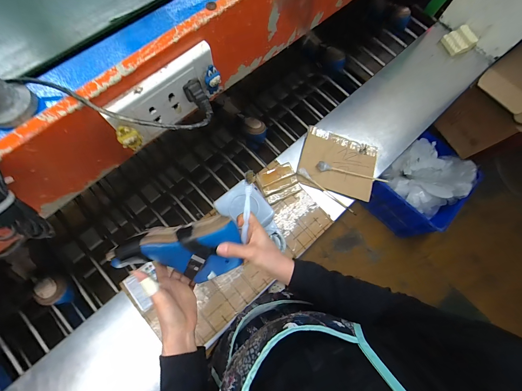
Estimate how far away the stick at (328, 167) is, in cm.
68.0
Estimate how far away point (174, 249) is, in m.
0.371
